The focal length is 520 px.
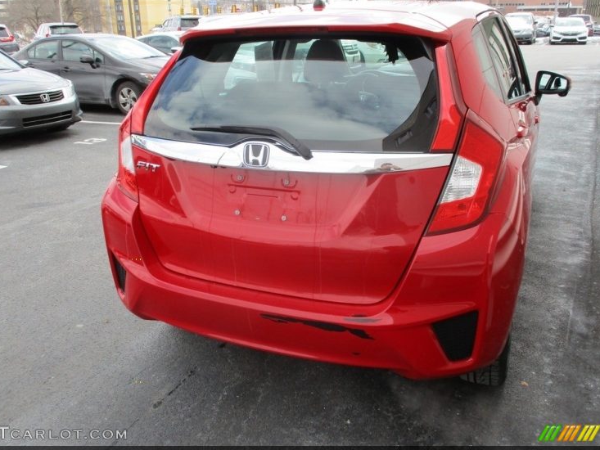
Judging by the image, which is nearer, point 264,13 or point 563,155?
point 264,13

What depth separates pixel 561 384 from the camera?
8.36 ft

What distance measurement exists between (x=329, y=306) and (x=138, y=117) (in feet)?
4.03

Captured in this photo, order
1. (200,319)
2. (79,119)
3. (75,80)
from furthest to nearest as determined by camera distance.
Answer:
(75,80) > (79,119) > (200,319)

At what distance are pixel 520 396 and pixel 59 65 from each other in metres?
11.1

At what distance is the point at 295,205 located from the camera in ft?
6.49

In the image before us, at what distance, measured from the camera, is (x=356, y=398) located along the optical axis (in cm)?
250

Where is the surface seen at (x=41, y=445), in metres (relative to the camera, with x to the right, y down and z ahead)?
(-1.12, 0.95, 2.26)

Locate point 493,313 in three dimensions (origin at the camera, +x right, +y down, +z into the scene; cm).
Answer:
(71, 33, 193)

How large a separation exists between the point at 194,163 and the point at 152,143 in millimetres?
267

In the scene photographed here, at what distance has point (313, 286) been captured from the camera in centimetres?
203

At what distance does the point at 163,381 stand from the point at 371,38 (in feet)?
6.24

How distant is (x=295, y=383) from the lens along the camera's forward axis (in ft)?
8.57

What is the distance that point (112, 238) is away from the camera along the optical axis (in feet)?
7.96

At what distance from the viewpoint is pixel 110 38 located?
1097 cm

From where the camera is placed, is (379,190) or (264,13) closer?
(379,190)

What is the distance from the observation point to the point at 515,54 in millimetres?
3733

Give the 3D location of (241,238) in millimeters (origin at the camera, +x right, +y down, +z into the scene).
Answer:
(-235, 54, 2081)

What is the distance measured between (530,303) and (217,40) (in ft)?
7.98

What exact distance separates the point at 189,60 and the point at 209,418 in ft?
5.41

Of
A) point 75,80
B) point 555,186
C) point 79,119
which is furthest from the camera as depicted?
point 75,80

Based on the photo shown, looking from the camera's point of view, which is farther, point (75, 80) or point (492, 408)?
point (75, 80)

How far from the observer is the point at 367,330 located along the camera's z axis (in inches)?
76.2
